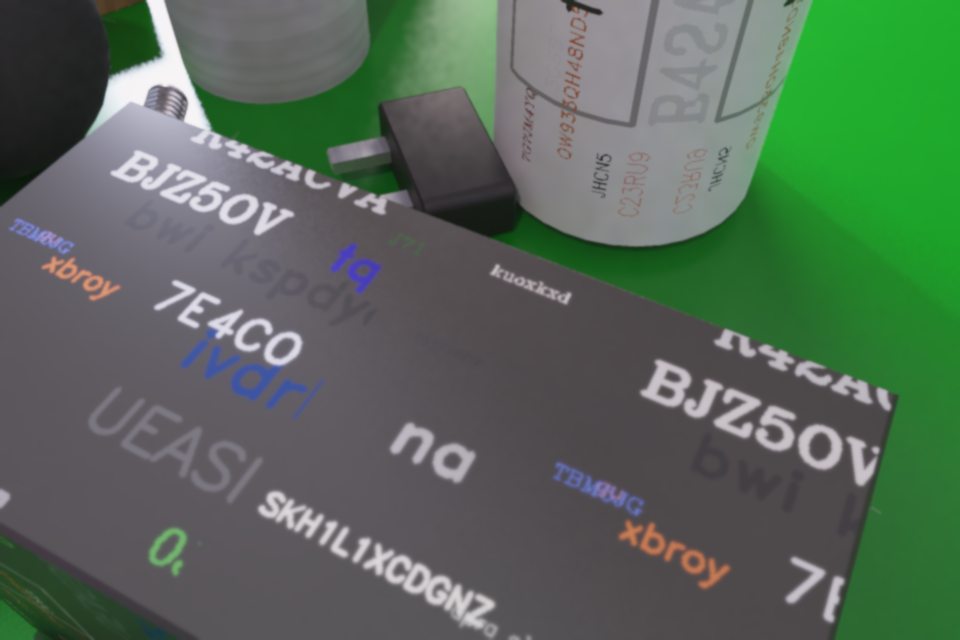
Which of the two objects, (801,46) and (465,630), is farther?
(801,46)

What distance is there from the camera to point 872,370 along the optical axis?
20.6 centimetres

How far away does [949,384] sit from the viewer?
8.01 inches

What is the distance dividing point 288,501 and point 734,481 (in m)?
0.05

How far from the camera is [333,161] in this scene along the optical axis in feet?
0.76

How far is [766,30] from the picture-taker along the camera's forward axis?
0.18m

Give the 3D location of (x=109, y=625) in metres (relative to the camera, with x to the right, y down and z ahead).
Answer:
(-0.045, 0.037, 0.107)

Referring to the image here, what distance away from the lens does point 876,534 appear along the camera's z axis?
0.18 meters

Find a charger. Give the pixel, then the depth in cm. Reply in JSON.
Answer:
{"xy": [438, 161], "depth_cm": 22.3}

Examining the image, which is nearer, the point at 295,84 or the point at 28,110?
the point at 28,110

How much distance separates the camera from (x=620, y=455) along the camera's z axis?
0.10m

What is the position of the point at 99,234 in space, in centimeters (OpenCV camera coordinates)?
(-5.2, -1.2, 12.0)

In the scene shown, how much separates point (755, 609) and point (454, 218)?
145mm

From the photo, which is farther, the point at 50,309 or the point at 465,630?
the point at 50,309

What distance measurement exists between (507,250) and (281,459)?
0.04 m

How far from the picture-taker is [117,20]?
0.952 feet

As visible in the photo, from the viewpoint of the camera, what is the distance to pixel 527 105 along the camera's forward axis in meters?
0.20

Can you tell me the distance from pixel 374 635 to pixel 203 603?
1.8 centimetres
